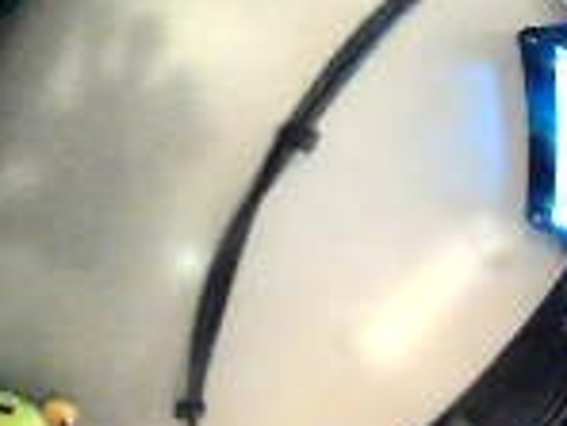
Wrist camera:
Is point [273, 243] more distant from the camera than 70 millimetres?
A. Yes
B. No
A
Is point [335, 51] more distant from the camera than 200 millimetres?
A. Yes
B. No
B
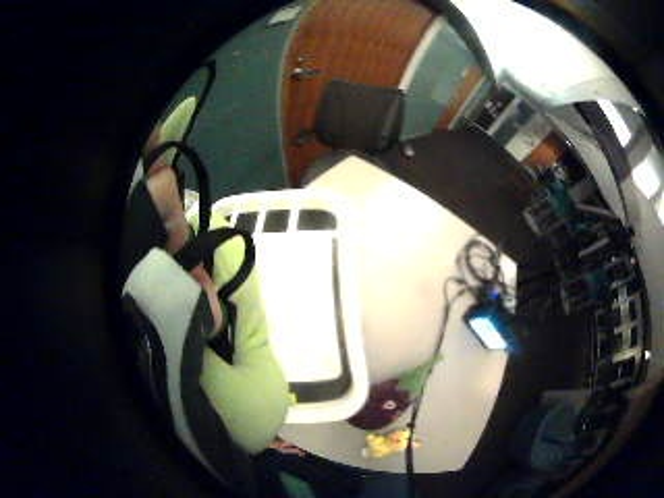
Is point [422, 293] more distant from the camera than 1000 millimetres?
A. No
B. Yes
A
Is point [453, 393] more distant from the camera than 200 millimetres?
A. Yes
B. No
A
